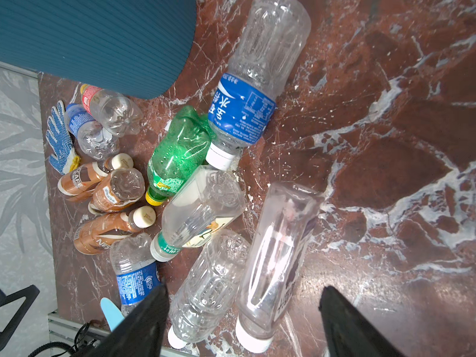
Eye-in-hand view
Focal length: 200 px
Which of the blue-labelled bottle located at (278,27) or the brown bottle located at (111,227) could the wrist camera touch with a shorter straight move? -> the blue-labelled bottle
If the camera image is displayed rotated a half-turn, which side, right or left, would the blue-labelled bottle located at (278,27) be on relative to the brown bottle located at (111,227)? -> left
Using pixel coordinates with the origin at the top-left corner, does the blue-labelled bottle located at (278,27) have a larger x value than the green bottle located at (178,155)? -> yes
To move the brown bottle located at (111,227) off the picture by the shortest route, should it be slid right or left? -> left
